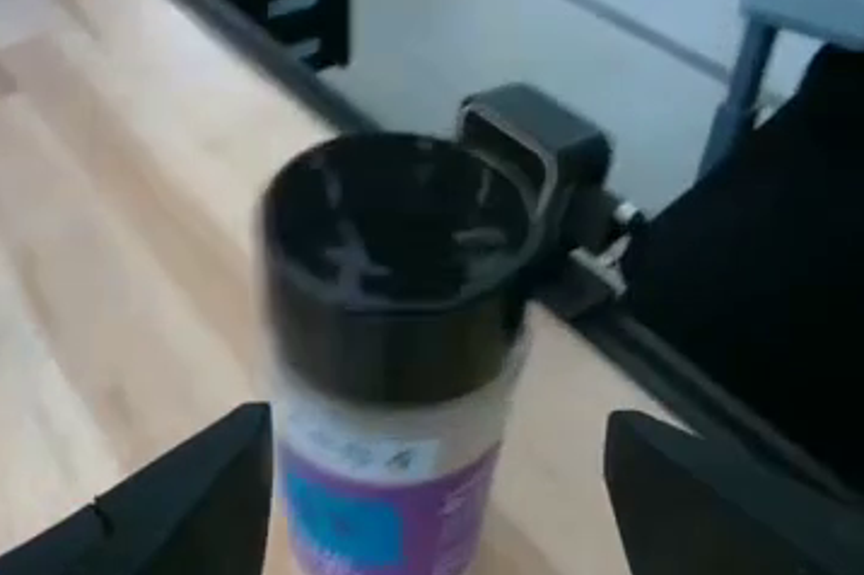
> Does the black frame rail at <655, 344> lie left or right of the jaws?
right
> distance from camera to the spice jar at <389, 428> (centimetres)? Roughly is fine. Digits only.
12
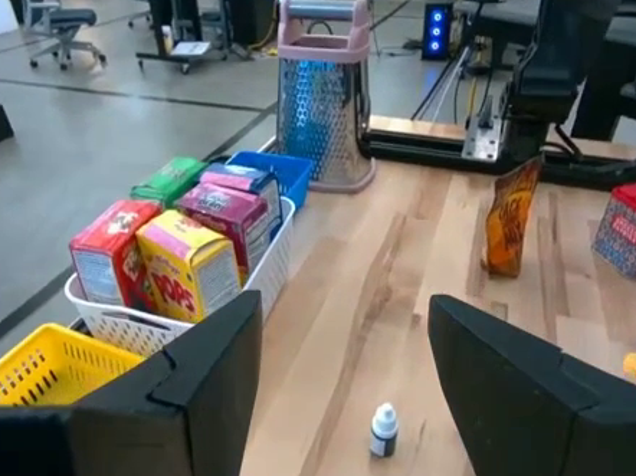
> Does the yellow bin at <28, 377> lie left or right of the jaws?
left
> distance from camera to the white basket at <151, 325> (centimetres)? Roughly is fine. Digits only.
35
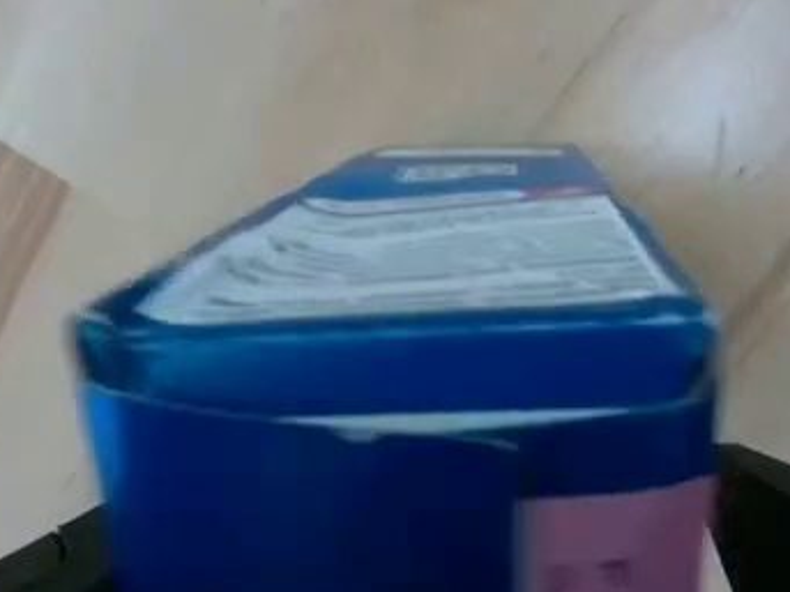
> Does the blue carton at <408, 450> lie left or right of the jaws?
left
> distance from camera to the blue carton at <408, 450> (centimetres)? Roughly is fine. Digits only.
5
